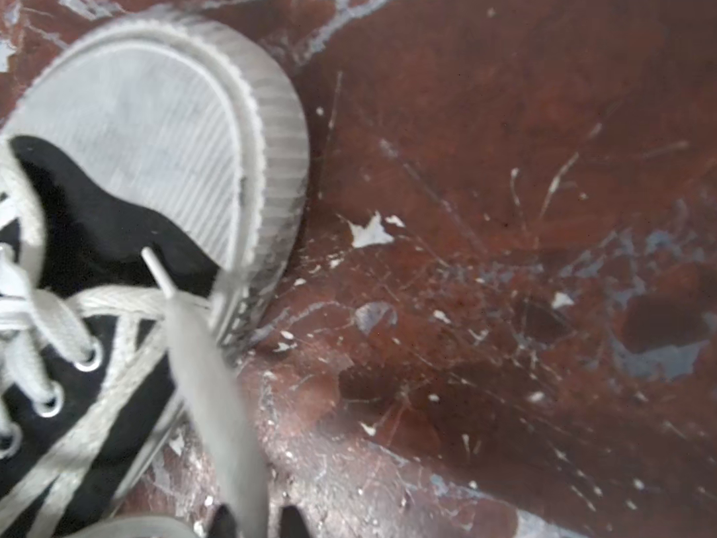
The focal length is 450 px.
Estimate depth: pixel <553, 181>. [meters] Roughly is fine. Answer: 0.13 metres.
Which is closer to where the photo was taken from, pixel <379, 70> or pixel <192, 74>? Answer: Pixel <192, 74>.
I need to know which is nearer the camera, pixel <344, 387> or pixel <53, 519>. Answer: Pixel <53, 519>.
